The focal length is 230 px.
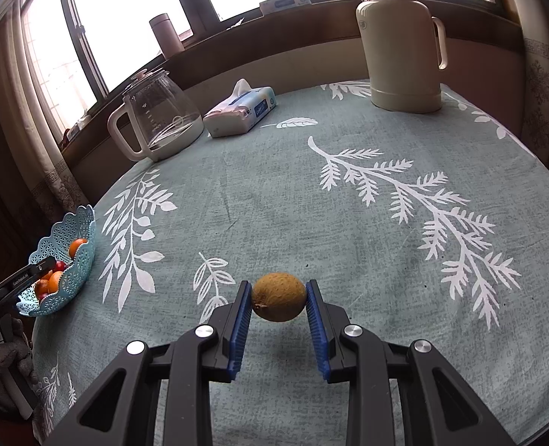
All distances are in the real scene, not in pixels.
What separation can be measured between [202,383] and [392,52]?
38.9 cm

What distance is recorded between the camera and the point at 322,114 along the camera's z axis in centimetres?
33.4

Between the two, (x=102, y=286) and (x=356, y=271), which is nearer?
(x=356, y=271)

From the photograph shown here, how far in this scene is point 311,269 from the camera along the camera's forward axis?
0.512 ft

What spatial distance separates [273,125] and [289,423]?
1.243ft

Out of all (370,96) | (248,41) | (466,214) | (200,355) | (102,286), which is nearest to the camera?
(200,355)

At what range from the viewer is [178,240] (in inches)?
9.14

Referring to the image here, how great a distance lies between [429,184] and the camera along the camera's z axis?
0.171m

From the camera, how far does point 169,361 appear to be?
0.061 meters

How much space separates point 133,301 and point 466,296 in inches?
10.72

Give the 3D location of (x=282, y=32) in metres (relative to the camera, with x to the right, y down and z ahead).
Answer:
(0.018, -0.483, 0.441)

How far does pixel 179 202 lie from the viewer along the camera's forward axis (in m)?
0.289

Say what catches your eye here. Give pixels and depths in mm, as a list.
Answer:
- brown kiwi [279, 297]: 107 mm

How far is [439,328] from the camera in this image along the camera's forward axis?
96mm

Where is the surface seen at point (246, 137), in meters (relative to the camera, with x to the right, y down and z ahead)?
(-0.045, -0.138, 0.355)

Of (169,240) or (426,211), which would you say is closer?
(426,211)

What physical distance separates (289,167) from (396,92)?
8.37 inches

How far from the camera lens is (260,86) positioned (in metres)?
0.551
